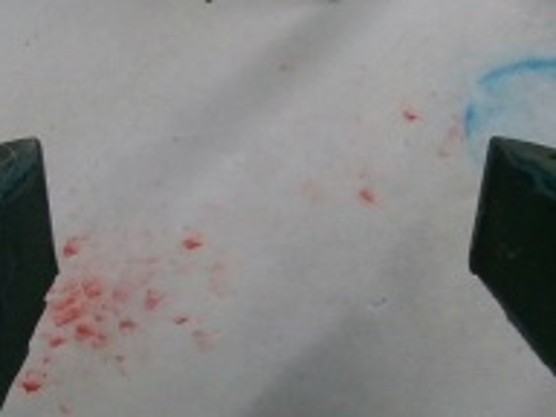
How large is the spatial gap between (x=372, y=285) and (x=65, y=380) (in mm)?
75

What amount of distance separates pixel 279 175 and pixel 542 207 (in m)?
0.09

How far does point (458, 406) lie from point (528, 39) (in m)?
0.11

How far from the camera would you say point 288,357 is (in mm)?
140

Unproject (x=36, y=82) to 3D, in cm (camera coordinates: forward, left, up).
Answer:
(20.2, 8.0, 4.1)

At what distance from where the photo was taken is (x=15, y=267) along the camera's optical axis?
3.61 inches

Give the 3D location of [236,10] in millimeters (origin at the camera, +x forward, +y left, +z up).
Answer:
(211, 14, 66)

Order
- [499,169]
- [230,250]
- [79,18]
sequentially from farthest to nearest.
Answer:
[79,18], [230,250], [499,169]

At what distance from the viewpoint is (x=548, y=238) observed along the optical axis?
9.4 cm

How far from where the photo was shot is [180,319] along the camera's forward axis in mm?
149

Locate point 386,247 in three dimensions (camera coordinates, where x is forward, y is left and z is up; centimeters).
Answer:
(15.4, -2.6, -0.9)

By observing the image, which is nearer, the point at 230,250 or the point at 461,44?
the point at 230,250

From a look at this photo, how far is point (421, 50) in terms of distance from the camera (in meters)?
0.19

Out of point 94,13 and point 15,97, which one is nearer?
point 15,97

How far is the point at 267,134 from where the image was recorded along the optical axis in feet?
0.58

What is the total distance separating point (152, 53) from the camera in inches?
8.02

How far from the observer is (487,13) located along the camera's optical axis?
197 mm

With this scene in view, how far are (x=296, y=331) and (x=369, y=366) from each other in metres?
0.02

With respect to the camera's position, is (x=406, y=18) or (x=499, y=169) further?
(x=406, y=18)

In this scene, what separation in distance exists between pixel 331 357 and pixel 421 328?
2.1 centimetres

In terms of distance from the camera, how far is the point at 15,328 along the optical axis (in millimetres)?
91

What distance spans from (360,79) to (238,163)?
45 millimetres

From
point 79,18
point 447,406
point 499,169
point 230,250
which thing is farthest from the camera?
point 79,18
